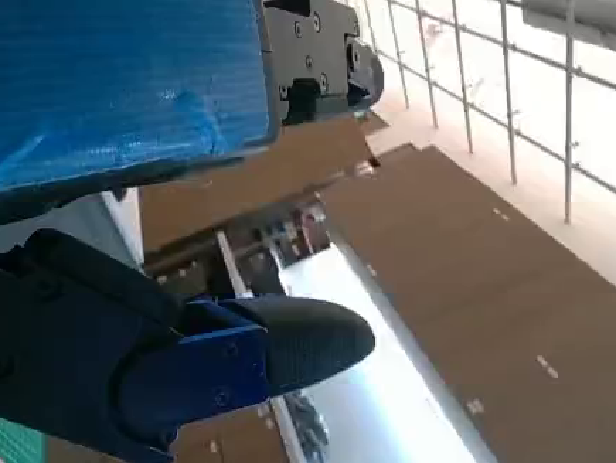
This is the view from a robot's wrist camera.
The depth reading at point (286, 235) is 4.42 metres.
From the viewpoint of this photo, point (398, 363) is 2.73 metres away.
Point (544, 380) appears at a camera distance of 2.22 metres.
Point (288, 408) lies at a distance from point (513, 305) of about 1.15 metres.
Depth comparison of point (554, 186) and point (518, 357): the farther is point (554, 186).
